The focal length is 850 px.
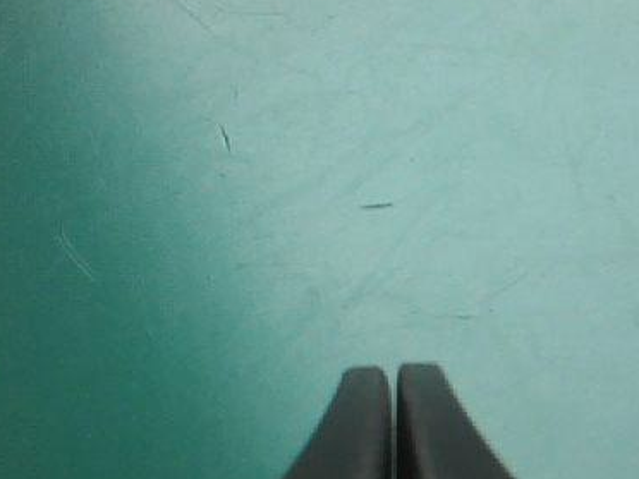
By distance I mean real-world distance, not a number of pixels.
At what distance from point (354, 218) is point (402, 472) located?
0.140 meters

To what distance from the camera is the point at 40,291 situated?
0.762ft

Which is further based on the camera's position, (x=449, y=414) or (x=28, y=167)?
(x=28, y=167)

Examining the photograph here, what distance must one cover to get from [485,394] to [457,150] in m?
0.070

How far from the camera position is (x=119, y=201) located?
9.47 inches

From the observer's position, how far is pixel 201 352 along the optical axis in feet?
0.737

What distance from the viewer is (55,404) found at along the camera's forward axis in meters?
0.222

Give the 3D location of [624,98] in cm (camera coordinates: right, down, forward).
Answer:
(9.0, -4.2, 24.4)

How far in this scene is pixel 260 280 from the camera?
0.230m

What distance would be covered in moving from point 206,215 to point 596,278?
10.8 centimetres

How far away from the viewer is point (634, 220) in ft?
0.758

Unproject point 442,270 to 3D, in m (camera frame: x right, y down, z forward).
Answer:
(0.033, 0.008, 0.229)

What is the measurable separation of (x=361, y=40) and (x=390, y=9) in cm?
1.4

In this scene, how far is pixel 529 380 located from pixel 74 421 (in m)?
0.115

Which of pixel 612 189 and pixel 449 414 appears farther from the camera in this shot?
pixel 612 189

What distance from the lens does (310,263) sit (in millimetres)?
232

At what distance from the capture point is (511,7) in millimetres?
257

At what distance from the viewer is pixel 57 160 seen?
0.246 meters

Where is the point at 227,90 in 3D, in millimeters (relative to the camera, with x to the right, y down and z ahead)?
(-27, -44, 251)

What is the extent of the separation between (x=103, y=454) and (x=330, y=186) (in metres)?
0.090
